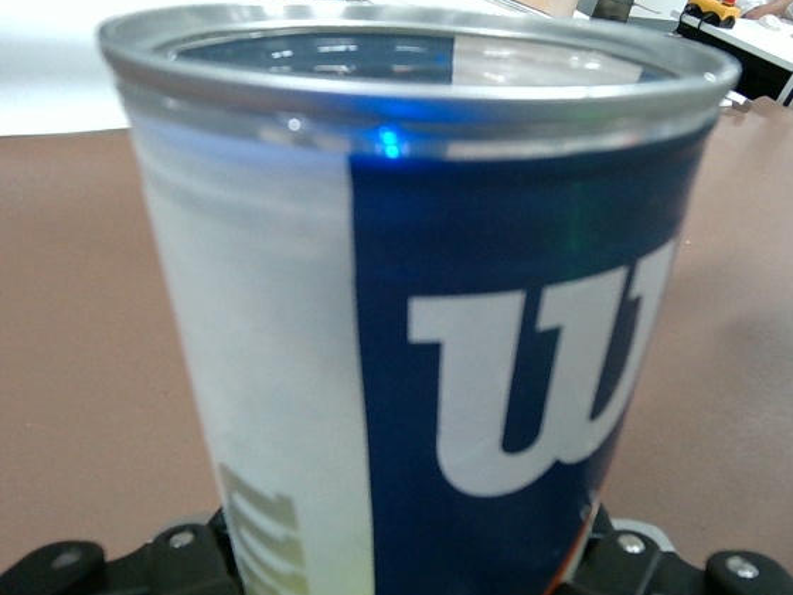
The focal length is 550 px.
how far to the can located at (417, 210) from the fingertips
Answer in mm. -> 125mm.
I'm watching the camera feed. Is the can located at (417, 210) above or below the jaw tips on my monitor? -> Above.
